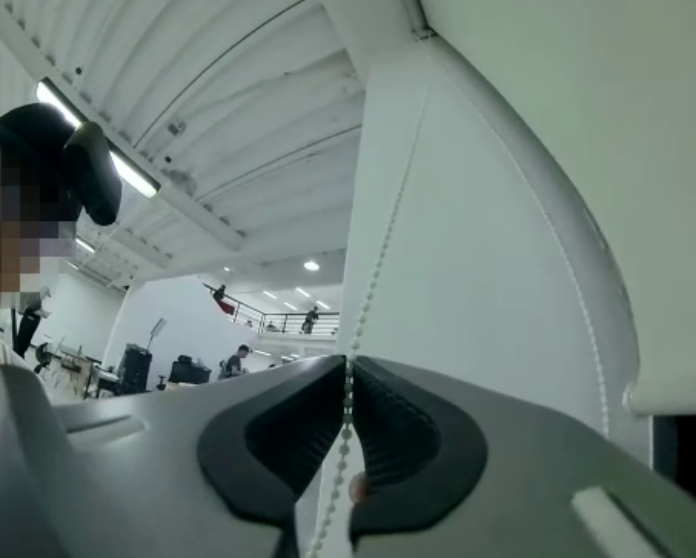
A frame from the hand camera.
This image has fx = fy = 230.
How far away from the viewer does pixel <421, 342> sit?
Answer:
182 mm.
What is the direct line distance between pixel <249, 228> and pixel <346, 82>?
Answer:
1709 mm.
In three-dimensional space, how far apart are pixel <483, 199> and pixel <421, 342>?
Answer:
154 mm.
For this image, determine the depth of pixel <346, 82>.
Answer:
934 mm.
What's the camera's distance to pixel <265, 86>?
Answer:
968 mm.
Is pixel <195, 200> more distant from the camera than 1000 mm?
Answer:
Yes.
